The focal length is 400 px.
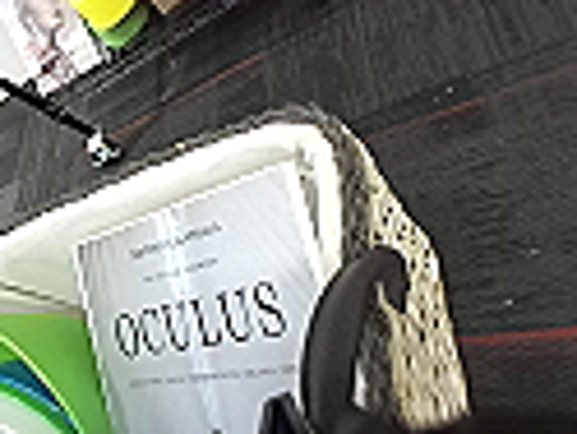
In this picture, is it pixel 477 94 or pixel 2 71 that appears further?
pixel 2 71

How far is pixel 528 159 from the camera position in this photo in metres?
0.559

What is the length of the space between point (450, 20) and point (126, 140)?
0.784m

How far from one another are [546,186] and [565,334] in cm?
17.7

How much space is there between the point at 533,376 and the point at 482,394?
5.7cm

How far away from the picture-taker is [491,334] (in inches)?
20.24

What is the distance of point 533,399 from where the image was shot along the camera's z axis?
1.561ft

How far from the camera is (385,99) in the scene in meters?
0.693

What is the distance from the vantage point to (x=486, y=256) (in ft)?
1.790

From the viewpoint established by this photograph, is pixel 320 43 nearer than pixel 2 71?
Yes

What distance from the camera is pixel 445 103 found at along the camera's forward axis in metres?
0.638

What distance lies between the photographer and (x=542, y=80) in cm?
58.0

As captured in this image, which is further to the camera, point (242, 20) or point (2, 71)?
point (2, 71)

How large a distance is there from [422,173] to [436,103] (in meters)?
0.113

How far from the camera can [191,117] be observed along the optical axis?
93.3cm

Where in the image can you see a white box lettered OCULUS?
(210,311)

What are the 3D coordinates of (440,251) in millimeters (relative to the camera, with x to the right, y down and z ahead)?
(202, 47, 571)

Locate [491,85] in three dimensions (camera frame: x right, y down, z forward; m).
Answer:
(0.285, -0.187, 0.612)
